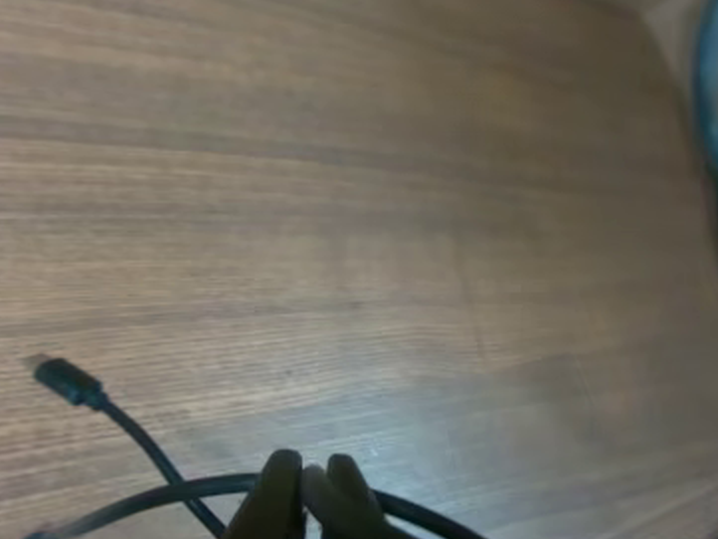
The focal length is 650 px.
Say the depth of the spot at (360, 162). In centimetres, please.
43.7cm
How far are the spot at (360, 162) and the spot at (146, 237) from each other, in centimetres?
16.6cm
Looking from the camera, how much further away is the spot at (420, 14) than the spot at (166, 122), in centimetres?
18.1cm
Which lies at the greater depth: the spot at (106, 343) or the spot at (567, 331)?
the spot at (567, 331)
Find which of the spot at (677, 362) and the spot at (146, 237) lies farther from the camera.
the spot at (677, 362)
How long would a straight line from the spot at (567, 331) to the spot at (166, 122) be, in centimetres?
32.6cm
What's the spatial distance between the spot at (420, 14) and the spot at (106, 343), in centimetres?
38.8cm
